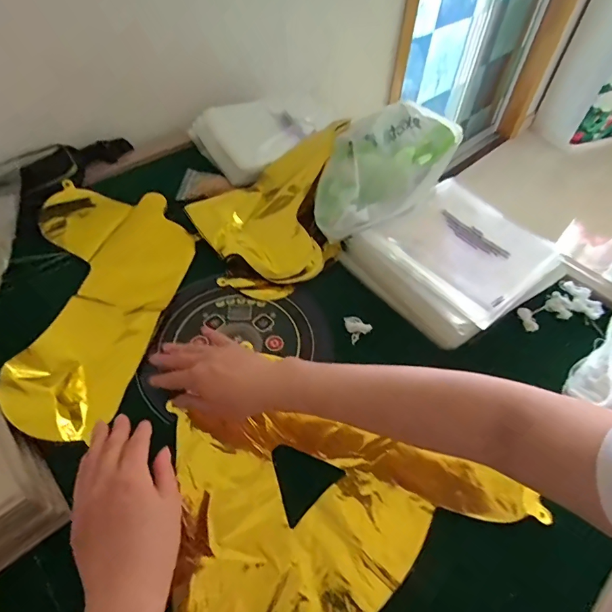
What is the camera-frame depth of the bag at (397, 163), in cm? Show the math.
Edges: (313, 209), (463, 134)
Physical span across the view ≈ 24.7 cm
Span in the image = √((463 − 313)² + (209 − 134)²) = 168 px
Focal length ≈ 410 px
Distance = focal length × physical span / span in the image = 410 × 24.7 / 168 = 60.3 cm
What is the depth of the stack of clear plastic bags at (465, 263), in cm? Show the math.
Edges: (339, 256), (564, 273)
Physical span across the view ≈ 31.9 cm
Span in the image = √((564 − 339)² + (273 − 256)²) = 226 px
Distance = focal length × physical span / span in the image = 410 × 31.9 / 226 = 57.9 cm
